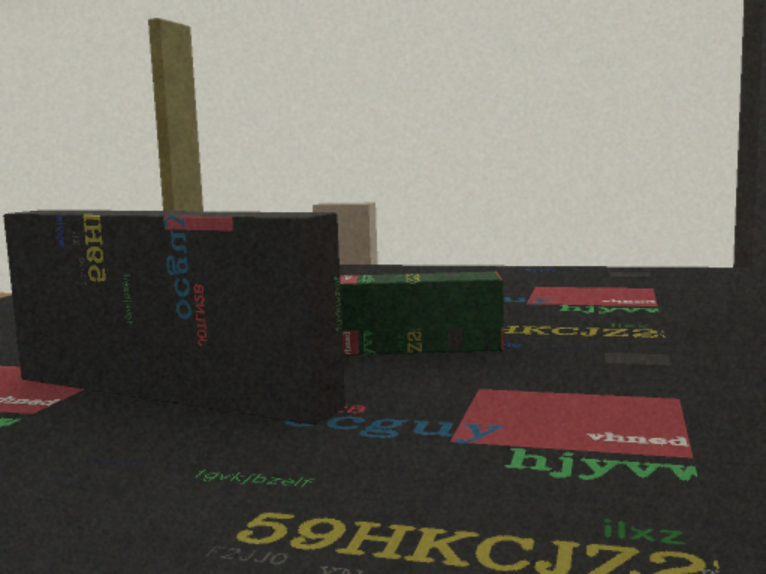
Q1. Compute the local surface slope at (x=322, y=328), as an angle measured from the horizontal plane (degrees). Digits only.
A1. 90

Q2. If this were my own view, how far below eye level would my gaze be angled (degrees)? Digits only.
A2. 10

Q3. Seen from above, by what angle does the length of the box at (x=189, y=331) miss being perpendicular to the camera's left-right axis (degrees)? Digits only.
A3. 61

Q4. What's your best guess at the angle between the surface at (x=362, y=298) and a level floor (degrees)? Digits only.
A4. 90

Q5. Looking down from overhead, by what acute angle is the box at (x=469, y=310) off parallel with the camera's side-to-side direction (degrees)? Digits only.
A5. 1

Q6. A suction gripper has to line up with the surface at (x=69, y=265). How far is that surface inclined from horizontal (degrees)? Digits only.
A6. 90

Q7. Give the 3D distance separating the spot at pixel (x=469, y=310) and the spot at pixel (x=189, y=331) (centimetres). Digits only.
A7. 20

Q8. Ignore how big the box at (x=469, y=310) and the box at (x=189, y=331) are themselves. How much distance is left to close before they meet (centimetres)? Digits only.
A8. 9

